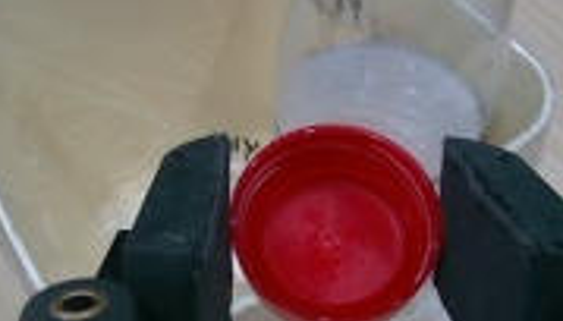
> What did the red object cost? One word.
Unknown
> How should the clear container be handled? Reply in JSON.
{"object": "clear container", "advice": "Grip it gently and keep it upright to avoid spills."}
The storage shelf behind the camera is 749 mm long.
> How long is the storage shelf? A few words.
749 mm long
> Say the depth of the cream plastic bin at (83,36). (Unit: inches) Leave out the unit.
10.6
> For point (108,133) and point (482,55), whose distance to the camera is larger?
point (108,133)
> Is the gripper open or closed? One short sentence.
The gripper is partly open, with its jaws around a red round object.
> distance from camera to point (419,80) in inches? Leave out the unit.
6.7
